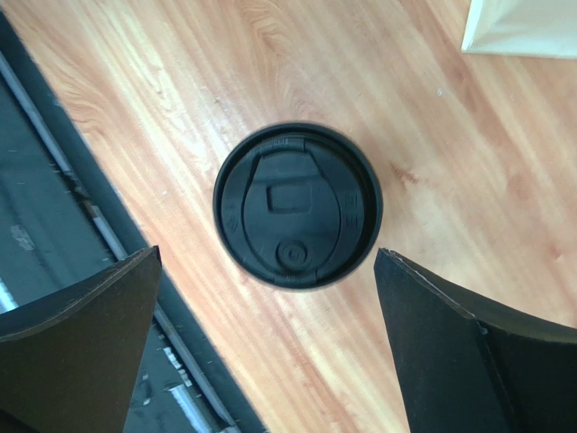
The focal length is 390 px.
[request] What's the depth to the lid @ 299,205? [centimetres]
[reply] Around 18.9 cm
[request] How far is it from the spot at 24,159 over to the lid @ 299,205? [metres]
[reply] Around 0.281 m
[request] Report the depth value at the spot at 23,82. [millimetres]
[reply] Around 323 mm
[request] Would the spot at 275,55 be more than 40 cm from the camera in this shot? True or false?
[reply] False
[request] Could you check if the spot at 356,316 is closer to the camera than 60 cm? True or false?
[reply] True
